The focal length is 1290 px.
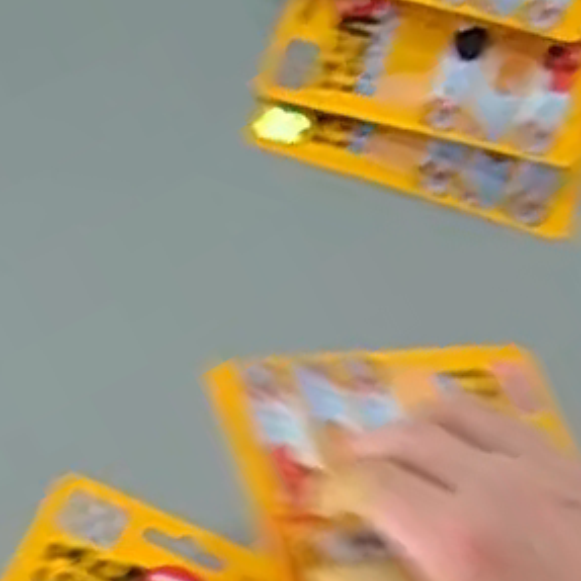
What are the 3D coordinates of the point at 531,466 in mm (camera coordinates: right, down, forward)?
(81, 59, 425)

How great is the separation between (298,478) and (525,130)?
219mm

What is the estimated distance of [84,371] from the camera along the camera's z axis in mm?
787

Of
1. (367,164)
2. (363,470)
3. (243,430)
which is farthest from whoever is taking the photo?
(367,164)

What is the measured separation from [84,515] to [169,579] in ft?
0.157

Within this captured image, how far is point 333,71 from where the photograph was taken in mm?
650

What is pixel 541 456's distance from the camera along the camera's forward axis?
428mm

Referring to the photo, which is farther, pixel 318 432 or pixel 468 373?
pixel 468 373

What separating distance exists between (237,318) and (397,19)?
236 millimetres

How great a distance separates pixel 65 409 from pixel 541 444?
41.6 centimetres

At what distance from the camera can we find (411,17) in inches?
25.80

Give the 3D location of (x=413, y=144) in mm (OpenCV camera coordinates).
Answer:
(61, -71, 640)

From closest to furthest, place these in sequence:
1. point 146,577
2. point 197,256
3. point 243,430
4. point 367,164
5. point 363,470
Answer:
1. point 363,470
2. point 243,430
3. point 146,577
4. point 367,164
5. point 197,256

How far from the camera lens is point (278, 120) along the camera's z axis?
0.646 meters

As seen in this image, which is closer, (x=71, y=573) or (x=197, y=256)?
(x=71, y=573)

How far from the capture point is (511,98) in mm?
625

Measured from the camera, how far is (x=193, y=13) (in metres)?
0.748

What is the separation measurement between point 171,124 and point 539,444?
0.404 metres

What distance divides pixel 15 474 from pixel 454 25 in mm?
366

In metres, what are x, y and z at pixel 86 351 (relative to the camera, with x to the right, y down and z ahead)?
(-0.122, 0.037, 0.788)

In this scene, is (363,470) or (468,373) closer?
(363,470)

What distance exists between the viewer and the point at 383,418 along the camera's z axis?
0.518 m

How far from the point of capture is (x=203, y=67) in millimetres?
761
